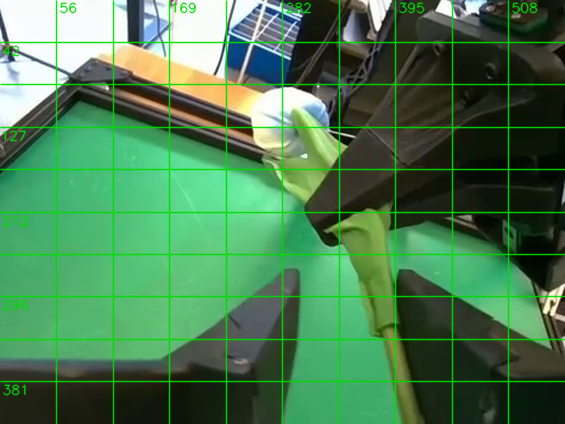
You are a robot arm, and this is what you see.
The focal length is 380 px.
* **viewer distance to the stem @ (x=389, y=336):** 9.7 centimeters.
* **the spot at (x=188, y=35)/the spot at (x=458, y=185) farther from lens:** The spot at (x=188, y=35).
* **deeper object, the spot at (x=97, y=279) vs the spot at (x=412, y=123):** The spot at (x=97, y=279).
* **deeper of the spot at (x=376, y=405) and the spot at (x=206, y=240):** The spot at (x=206, y=240).
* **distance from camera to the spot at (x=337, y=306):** 43.9 centimeters.
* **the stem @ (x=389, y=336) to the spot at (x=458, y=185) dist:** 5.8 centimeters.
